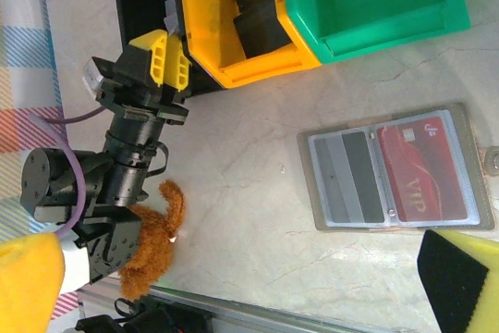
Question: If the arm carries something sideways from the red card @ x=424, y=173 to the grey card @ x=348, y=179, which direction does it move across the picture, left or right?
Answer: Left

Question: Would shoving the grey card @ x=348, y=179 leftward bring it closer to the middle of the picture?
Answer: Yes

